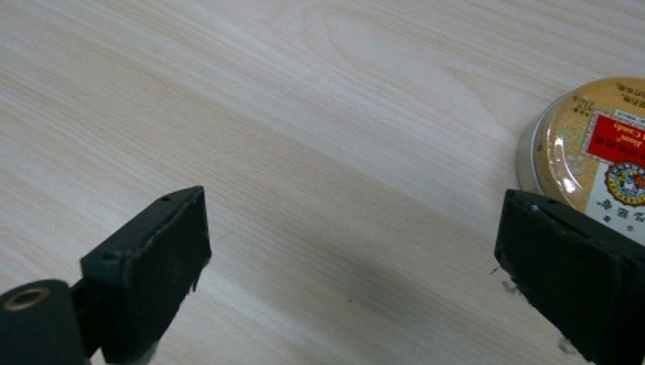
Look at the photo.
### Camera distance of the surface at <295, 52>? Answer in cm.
17.4 cm

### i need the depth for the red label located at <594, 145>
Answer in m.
0.131 m

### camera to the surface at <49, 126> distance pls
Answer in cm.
17.0 cm

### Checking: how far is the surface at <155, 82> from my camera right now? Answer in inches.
6.8 in

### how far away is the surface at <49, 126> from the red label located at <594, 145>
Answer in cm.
25.4 cm

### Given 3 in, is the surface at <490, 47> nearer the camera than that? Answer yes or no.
No

